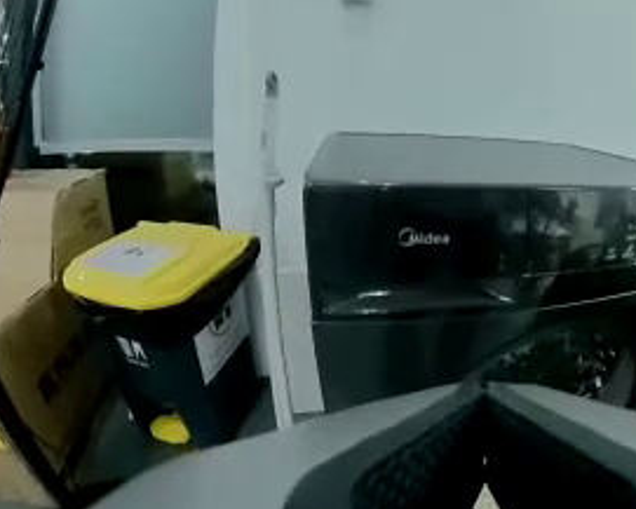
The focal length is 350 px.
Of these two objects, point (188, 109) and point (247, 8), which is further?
point (188, 109)

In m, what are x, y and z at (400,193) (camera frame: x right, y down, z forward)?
(0.067, -0.052, 0.296)

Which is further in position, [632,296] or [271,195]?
[271,195]

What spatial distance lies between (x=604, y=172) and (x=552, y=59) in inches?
30.74

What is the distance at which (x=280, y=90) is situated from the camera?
948 mm

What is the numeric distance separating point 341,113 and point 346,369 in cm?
77.3

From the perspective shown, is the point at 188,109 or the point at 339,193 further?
the point at 188,109

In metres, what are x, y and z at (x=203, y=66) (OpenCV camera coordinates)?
(-0.453, -0.645, 1.254)

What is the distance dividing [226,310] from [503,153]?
0.803 meters

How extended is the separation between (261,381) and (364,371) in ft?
3.296

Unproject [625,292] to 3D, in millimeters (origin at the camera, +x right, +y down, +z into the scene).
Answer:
(347, 58, 309)

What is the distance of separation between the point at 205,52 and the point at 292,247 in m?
0.816

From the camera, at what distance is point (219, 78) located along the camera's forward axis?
3.109 feet

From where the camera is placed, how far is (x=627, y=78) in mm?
803

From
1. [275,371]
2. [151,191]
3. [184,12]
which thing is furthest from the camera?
[151,191]

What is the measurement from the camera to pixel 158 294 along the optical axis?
2.634ft

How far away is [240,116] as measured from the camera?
3.214ft

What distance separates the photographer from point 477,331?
338 millimetres

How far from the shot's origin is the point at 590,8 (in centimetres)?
73.4

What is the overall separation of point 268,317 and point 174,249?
41.7cm

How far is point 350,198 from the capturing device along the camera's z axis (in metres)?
0.304

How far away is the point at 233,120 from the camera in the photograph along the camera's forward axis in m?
0.986

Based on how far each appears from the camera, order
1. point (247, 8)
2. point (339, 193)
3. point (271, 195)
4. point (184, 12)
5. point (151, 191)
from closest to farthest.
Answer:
point (339, 193), point (271, 195), point (247, 8), point (184, 12), point (151, 191)
